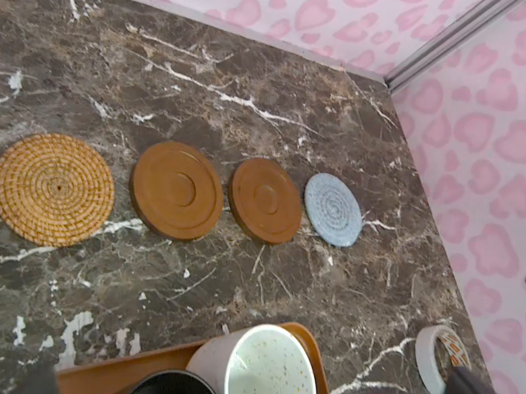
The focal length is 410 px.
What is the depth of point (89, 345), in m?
0.350
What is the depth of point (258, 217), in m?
0.499
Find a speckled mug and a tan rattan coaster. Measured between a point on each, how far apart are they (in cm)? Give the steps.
Speckled mug: pixel (256, 363), depth ~ 37.9 cm
Tan rattan coaster: pixel (51, 174), depth ~ 38.6 cm
Difference in the image plane ~ 25.5 cm
Depth difference = 38.6 - 37.9 = 0.7 cm
Total distance = sqrt(difference in the image plane**2 + depth difference**2) = sqrt(25.5**2 + 0.7**2) = 25.5 cm
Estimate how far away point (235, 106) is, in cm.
57.2
